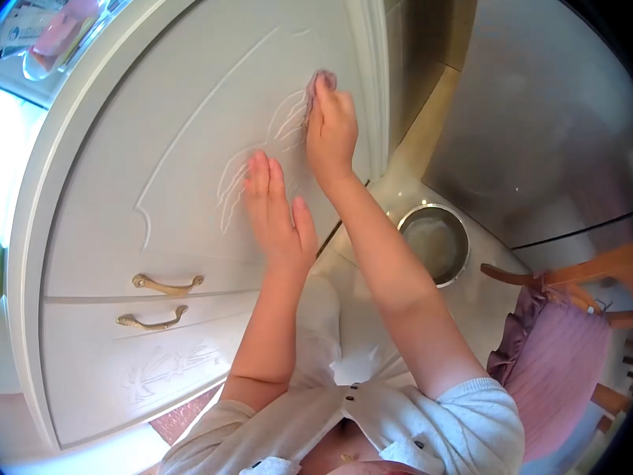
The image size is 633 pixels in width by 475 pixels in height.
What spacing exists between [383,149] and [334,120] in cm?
43.5

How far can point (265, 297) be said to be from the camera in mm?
322

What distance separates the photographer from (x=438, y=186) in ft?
2.575

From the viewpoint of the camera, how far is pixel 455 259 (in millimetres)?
711

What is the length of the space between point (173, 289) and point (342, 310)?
2.164ft

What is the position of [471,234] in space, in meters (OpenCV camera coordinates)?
(0.550, -0.013, 0.739)

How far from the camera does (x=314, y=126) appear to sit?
285mm

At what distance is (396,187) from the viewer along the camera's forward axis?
2.726ft

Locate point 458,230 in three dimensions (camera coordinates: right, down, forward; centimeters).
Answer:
(46.6, -2.3, 69.9)

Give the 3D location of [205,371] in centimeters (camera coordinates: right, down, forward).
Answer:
(-30.9, 38.4, 56.8)

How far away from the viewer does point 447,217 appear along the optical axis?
72.0 cm

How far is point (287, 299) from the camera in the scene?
0.320m

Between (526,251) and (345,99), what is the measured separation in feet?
3.036

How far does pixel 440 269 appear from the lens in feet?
2.423

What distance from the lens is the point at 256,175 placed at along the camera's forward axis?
10.05 inches
